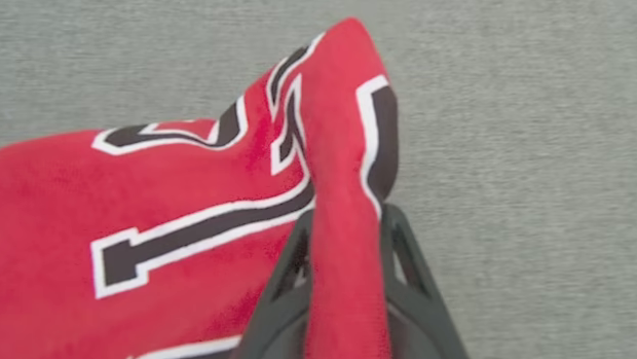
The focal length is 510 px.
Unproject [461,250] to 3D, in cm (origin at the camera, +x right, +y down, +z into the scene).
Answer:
(4.5, 2.2, 15.7)

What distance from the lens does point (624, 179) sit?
6.48 inches

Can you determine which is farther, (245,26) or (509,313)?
(245,26)

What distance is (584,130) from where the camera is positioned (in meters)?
0.17

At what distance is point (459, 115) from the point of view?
17.9 centimetres

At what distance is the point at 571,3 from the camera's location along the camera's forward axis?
0.655ft

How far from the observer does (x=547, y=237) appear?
157mm

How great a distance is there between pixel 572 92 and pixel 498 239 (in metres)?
0.07

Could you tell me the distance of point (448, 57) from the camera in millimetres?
190

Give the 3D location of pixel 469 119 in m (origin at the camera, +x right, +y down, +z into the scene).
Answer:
(0.054, -0.021, 0.178)

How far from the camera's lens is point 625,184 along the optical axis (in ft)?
0.54

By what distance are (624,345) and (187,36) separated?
18.1 cm

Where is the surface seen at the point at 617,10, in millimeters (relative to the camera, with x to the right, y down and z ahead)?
(121, -68, 197)

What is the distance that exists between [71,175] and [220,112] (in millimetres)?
50

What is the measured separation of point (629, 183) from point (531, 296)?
0.179 ft

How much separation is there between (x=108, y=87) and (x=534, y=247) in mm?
155

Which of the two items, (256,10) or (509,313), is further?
(256,10)

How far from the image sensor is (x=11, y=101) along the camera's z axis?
0.597ft

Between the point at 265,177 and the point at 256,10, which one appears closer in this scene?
the point at 265,177

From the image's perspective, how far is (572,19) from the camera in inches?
7.72
